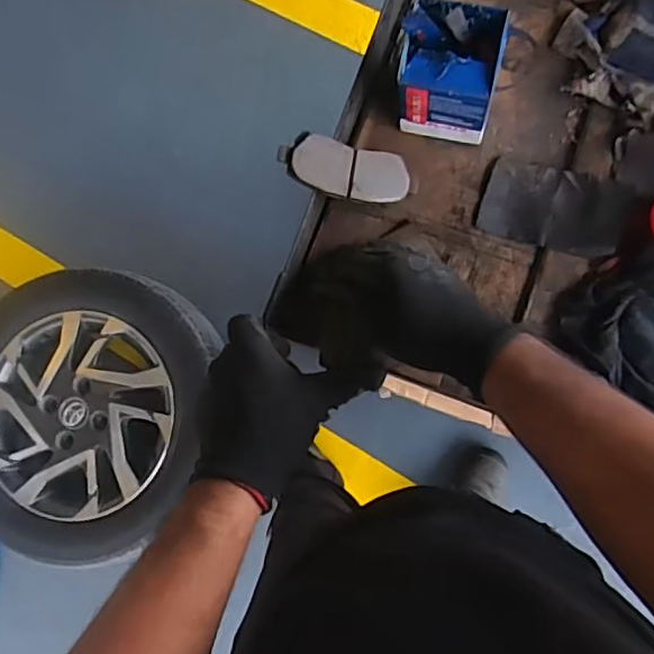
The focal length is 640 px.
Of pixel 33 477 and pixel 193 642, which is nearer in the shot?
pixel 193 642

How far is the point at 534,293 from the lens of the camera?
546 mm

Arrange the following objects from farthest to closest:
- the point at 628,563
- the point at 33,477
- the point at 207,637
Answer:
the point at 33,477, the point at 207,637, the point at 628,563

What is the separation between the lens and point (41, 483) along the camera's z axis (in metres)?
1.309

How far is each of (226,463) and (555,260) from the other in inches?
12.83

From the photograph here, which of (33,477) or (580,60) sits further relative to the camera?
(33,477)

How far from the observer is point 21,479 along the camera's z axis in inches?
51.56

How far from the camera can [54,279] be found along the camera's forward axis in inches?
53.98

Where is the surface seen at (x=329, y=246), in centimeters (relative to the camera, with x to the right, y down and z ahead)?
(0.3, -7.3, 58.0)

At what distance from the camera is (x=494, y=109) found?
592mm

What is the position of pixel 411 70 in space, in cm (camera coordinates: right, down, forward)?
(6.8, -20.5, 51.2)

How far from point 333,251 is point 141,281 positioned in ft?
2.817

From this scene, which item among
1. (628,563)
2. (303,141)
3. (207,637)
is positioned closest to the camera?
(628,563)

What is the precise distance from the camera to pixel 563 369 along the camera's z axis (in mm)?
398

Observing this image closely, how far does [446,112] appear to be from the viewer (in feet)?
1.719

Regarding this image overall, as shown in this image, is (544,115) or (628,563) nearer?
(628,563)

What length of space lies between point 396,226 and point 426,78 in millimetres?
126

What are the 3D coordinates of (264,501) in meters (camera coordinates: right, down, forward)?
(-0.041, 0.116, 0.427)

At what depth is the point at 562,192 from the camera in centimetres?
55.7

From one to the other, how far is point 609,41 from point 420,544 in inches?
18.11

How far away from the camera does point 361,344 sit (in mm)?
494

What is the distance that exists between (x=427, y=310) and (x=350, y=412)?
95.7 centimetres

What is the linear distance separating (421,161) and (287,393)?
0.882 ft
